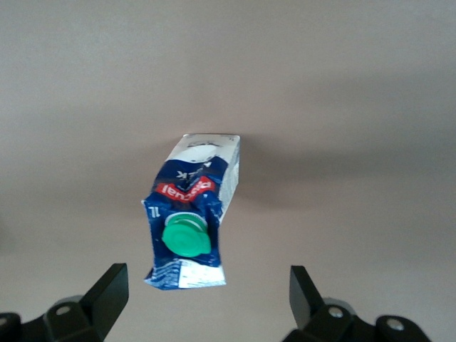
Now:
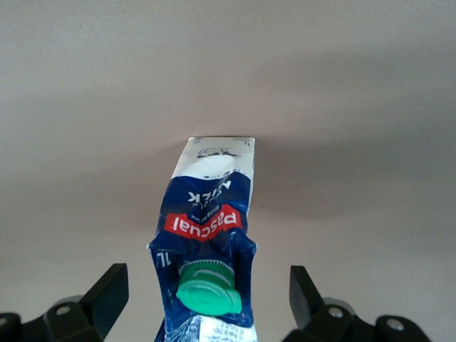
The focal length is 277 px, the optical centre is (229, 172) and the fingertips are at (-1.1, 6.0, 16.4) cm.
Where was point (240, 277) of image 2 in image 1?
[211, 227]
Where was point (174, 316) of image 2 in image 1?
[160, 257]
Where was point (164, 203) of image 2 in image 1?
[158, 177]
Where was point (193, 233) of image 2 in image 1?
[178, 197]
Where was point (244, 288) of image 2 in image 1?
[213, 235]
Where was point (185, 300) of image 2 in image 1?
[168, 243]
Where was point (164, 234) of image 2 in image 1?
[155, 194]
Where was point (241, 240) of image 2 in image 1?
[212, 199]
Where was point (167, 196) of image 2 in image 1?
[160, 172]
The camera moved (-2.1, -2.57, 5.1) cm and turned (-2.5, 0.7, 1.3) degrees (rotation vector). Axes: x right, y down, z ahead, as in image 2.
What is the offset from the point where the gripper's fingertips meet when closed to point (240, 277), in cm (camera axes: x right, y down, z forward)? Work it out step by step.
In image 1: (211, 227)
Lens distortion: small
Corrected for the turn = (211, 227) rotated by (2.5, -0.7, -1.3) degrees = (209, 215)
Shift in y = 215 - 277 = -62 px
Pixels from centre = 215 - 172 = 43 px
Depth = (focal length * move down - pixels from centre * move ahead) / shift = (277 * (-2.57) - 43 * 5.1) / (-62) = (-711.89 - 219.3) / (-62) = -931.19 / (-62) = 15.0 cm
Right of the camera = (x - centre x) * depth / focal length = (240 - 229) * 15.0 / 277 = 0.6 cm
Down from the camera = (y - centre y) * depth / focal length = (277 - 172) * 15.0 / 277 = 5.7 cm
From the fingertips = (right, down, depth) - fingertips = (0.6, 5.7, 15.0) - (-1.1, 6.0, 16.4) = (1.7, -0.3, -1.4) cm
Between the fingers? yes
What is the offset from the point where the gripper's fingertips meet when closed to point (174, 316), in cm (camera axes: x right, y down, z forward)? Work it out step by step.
In image 1: (160, 257)
Lens distortion: small
Corrected for the turn = (160, 257) rotated by (2.5, -0.7, -1.3) degrees = (159, 246)
Shift in y = 246 - 316 = -70 px
Pixels from centre = 246 - 172 = 74 px
Depth = (focal length * move down - pixels from centre * move ahead) / shift = (277 * (-2.57) - 74 * 5.1) / (-70) = (-711.89 - 377.4) / (-70) = -1089.29 / (-70) = 15.6 cm
Right of the camera = (x - centre x) * depth / focal length = (174 - 229) * 15.6 / 277 = -3.1 cm
Down from the camera = (y - centre y) * depth / focal length = (316 - 172) * 15.6 / 277 = 8.1 cm
From the fingertips = (right, down, depth) - fingertips = (-3.1, 8.1, 15.6) - (-1.1, 6.0, 16.4) = (-2.0, 2.1, -0.8) cm
Between the fingers? no
